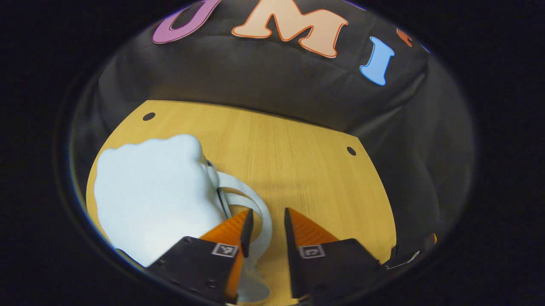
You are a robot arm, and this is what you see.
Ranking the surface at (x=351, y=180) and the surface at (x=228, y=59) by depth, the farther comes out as the surface at (x=351, y=180).
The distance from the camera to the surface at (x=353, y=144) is 58.4cm.
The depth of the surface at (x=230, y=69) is 35.8cm.
